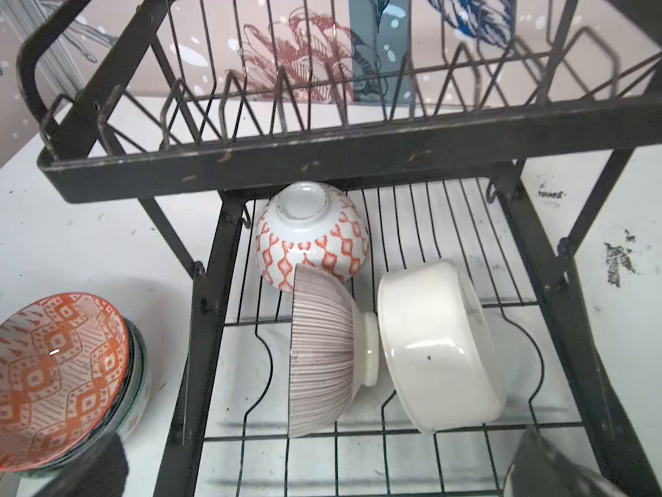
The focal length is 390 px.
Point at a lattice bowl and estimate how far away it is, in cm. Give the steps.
Pixel: (311, 235)
Edge pixels: (254, 245), (364, 222)
Apparent span = sqrt((364 - 254)^2 + (245 - 222)^2) = 112 px
Real span ≈ 10.5 cm
Depth = focal length * real span / apparent span = 390 * 10.5 / 112 = 36.6 cm
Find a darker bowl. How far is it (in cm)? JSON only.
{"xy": [134, 368], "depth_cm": 29.1}
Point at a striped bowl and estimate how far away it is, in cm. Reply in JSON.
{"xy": [323, 363], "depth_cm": 24.0}
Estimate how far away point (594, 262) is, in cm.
37.1
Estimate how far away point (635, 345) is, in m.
0.32
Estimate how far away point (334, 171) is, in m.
0.15
